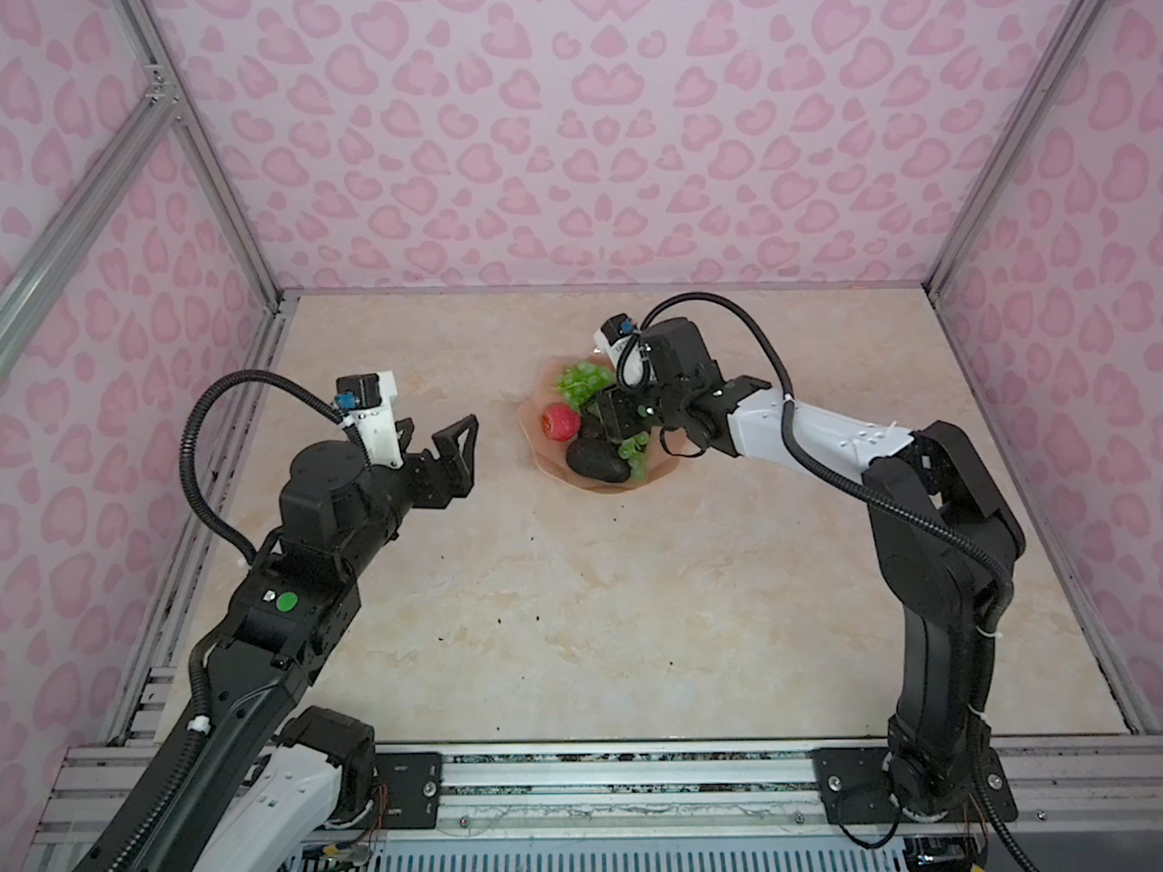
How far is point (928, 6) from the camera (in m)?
0.90
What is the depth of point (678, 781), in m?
0.76
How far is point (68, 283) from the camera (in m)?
0.74
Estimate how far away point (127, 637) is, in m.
0.89
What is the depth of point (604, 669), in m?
0.83
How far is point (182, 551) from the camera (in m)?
0.98
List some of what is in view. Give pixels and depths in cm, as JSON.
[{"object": "aluminium base rail", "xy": [404, 807], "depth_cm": 73.6}]
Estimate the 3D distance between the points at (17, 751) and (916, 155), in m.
1.36
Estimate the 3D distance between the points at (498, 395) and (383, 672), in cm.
42.2
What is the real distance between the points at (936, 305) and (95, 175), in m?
1.30
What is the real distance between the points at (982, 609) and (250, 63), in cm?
104.6
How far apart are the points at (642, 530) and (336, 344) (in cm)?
59.6
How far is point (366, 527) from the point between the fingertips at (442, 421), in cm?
19.0
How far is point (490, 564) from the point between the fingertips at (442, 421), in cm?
26.8
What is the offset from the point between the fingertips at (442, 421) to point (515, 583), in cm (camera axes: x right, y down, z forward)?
6.8, 22.5, 15.1
